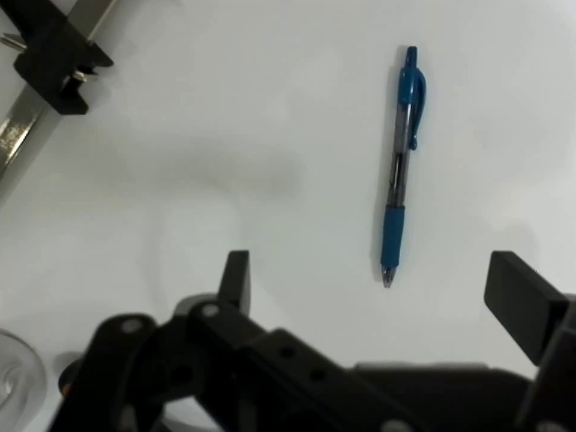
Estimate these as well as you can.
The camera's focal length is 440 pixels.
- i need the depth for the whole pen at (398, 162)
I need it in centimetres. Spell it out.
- Twenty-five centimetres.
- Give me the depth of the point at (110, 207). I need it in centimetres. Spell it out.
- Thirty centimetres.
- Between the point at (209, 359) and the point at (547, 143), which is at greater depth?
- The point at (547, 143).
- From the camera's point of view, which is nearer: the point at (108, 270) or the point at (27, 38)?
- The point at (27, 38).
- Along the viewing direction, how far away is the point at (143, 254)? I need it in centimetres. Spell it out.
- Thirty-one centimetres.
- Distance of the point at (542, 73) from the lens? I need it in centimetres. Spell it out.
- Twenty-three centimetres.
